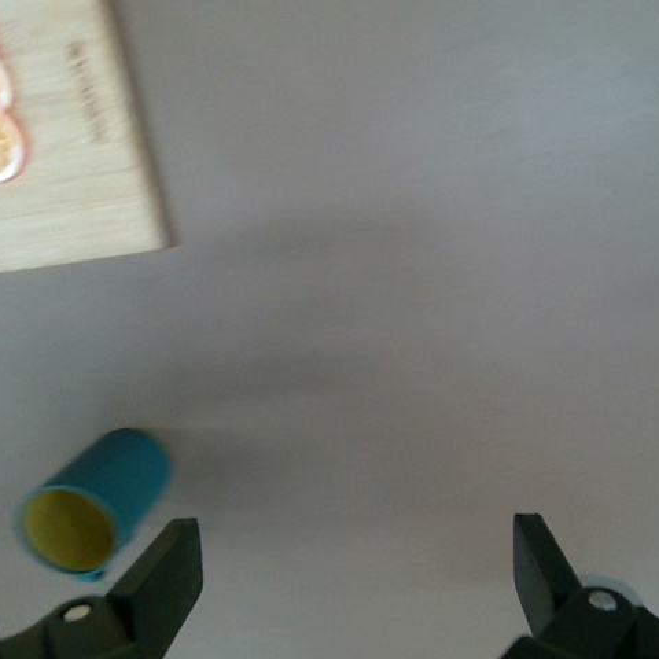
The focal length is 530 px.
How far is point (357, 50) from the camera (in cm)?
38.6
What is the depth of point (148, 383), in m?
0.47
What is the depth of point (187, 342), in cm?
45.6
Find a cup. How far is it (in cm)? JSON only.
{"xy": [77, 521], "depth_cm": 44.5}
